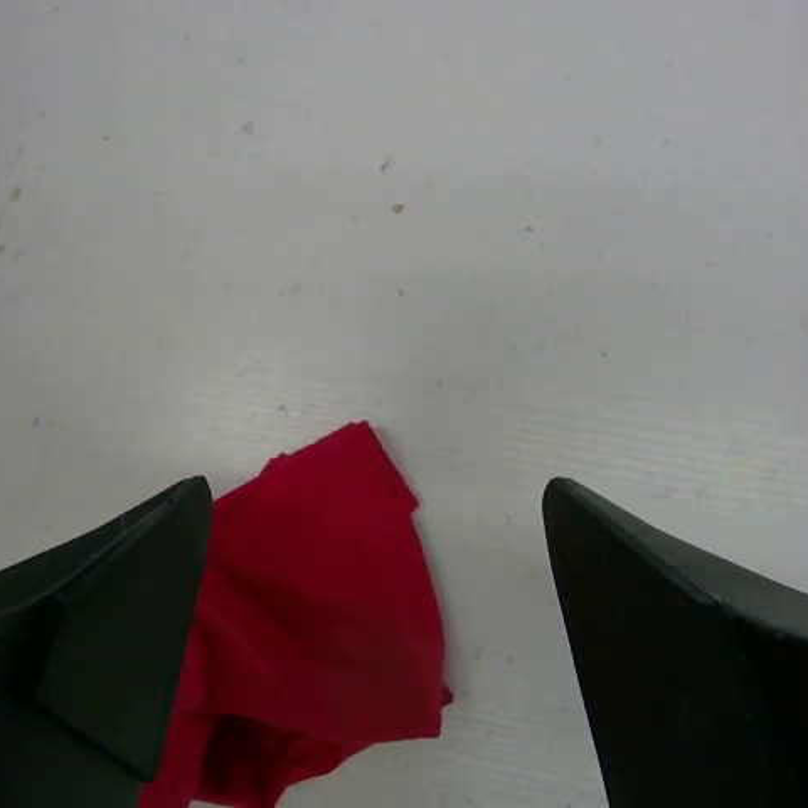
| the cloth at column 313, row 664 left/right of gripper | Left |
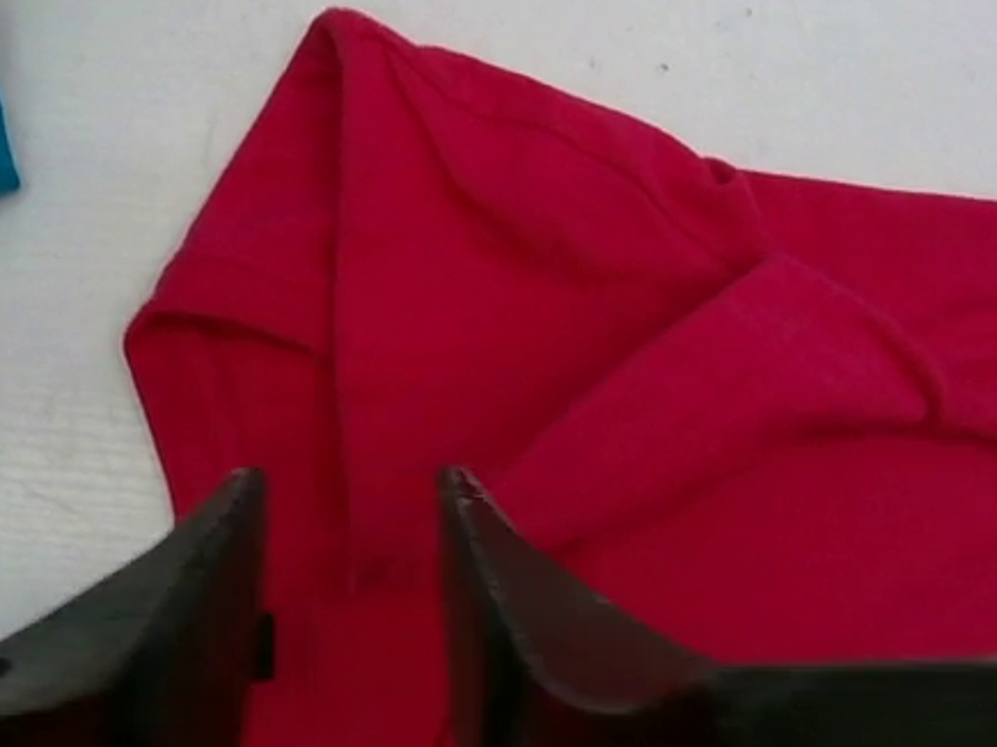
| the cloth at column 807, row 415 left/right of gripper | Right |
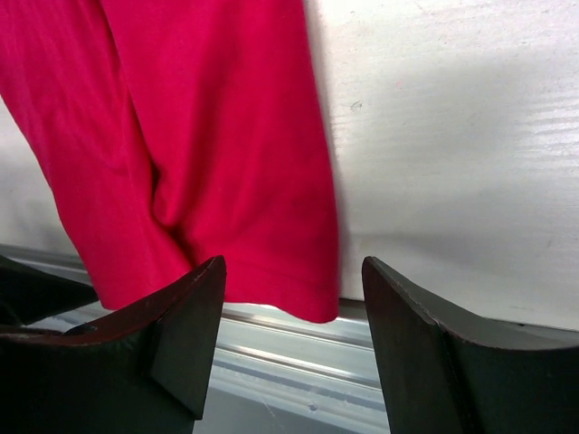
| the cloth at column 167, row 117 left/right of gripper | Left |
